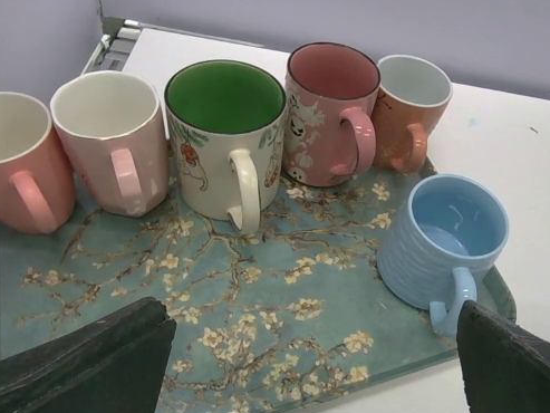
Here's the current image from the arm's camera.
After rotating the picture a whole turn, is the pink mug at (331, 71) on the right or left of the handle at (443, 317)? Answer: Left
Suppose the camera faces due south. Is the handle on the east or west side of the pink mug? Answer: West
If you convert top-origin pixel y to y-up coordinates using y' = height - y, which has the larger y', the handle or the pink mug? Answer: The pink mug
